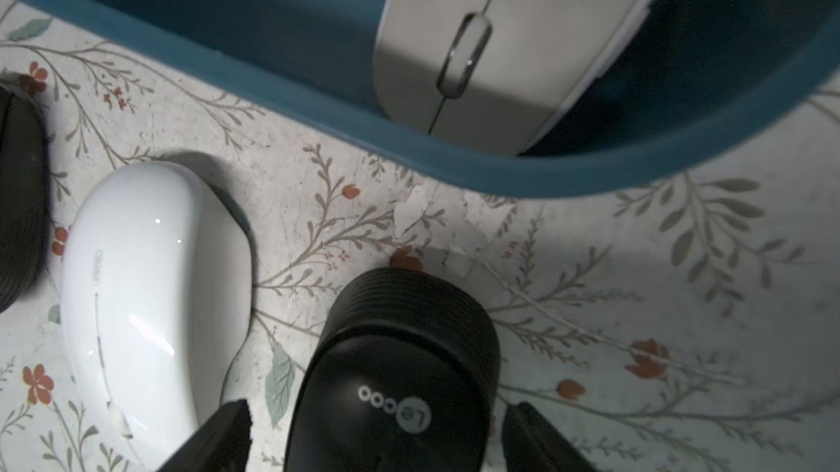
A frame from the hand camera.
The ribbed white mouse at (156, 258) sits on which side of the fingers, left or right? left
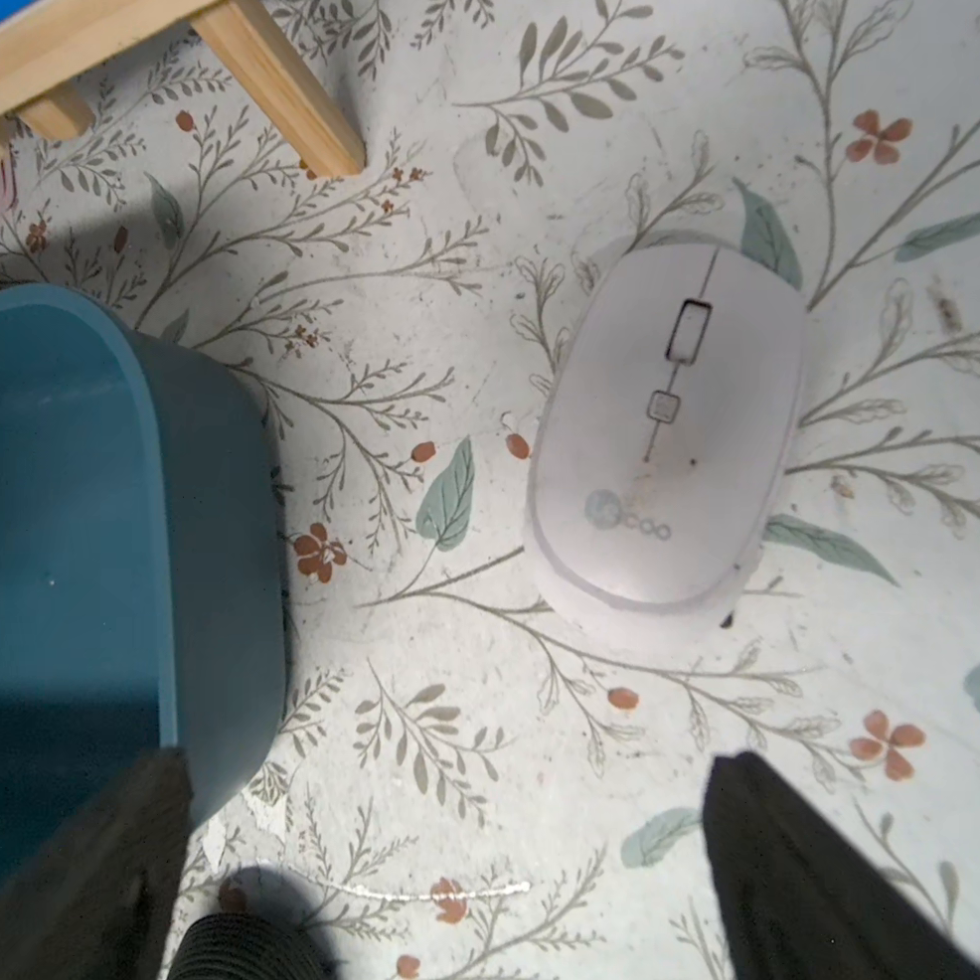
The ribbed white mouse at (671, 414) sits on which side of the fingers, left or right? right
